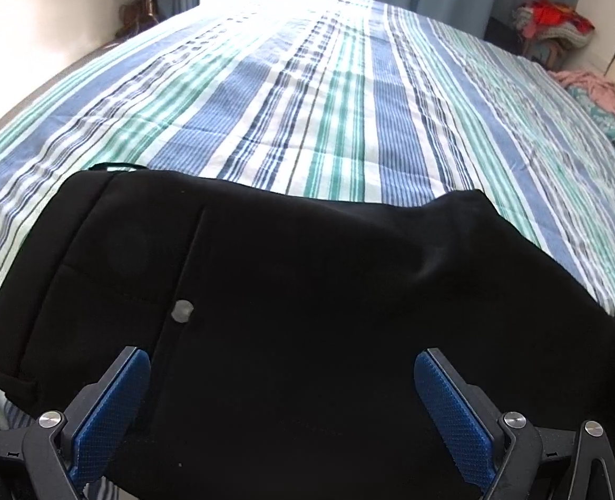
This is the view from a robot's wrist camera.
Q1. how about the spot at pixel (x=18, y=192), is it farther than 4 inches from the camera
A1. Yes.

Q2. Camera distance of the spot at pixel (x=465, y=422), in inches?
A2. Approx. 2.9 inches.

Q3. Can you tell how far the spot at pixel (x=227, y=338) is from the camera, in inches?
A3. Approx. 5.9 inches.

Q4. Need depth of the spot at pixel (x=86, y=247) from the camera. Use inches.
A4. Approx. 5.3 inches.

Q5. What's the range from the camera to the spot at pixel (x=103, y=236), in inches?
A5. Approx. 5.6 inches.

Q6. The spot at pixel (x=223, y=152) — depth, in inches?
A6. Approx. 10.9 inches.

